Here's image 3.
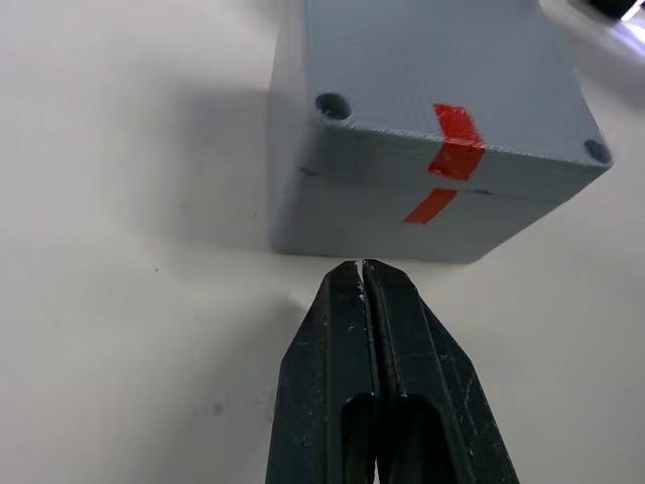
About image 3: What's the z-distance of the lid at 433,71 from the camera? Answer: About 0.09 metres.
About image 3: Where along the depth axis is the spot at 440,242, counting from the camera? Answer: About 0.12 metres.
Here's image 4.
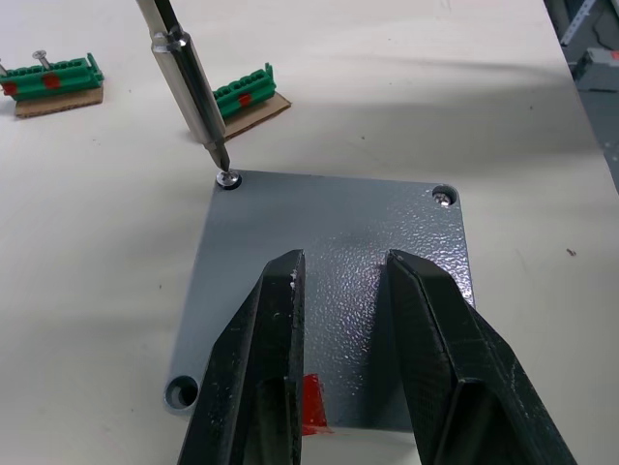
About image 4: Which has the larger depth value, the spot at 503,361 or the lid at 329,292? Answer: The lid at 329,292.
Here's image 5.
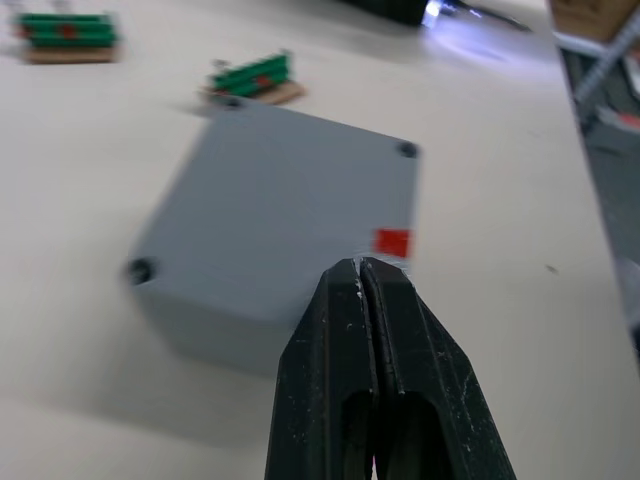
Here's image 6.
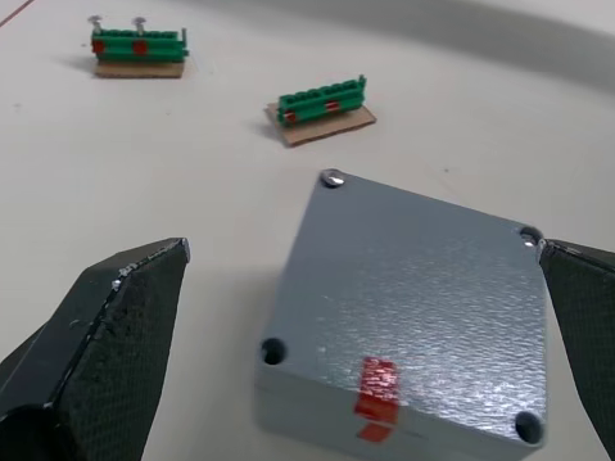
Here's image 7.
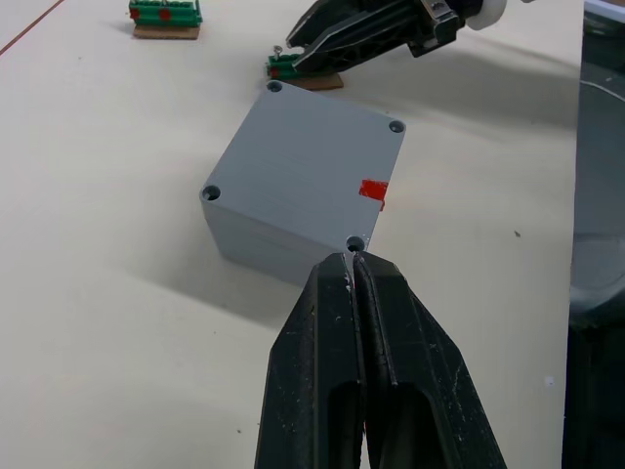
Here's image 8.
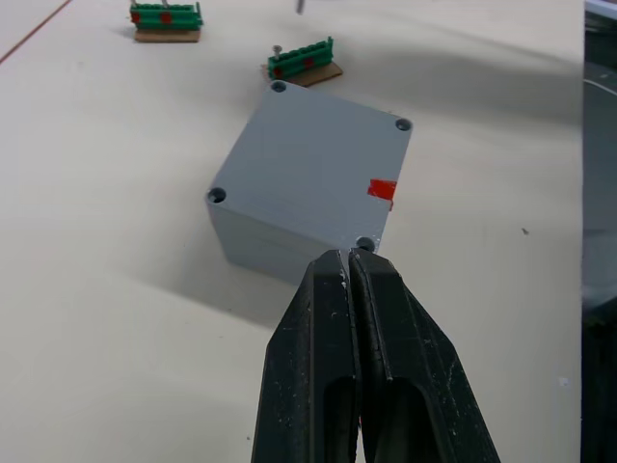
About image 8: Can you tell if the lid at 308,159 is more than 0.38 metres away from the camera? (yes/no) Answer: No.
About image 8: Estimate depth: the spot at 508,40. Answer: About 0.30 metres.
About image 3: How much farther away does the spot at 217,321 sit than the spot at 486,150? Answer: About 0.02 metres.
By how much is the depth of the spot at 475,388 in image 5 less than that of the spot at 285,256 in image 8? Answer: 0.10 metres.
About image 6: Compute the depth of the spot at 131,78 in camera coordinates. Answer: About 0.26 metres.
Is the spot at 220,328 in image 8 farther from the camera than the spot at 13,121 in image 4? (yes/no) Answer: No.
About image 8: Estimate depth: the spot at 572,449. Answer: About 0.17 metres.
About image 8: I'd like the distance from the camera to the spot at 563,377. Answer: About 0.18 metres.
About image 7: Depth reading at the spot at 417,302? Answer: About 0.07 metres.
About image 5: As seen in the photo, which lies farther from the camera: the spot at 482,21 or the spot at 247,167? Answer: The spot at 482,21.
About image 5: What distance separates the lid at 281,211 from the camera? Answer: About 0.11 metres.
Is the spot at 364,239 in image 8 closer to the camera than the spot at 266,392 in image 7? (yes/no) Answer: No.
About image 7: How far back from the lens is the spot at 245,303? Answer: About 0.19 metres.
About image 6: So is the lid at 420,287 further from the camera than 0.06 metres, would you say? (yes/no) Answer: Yes.
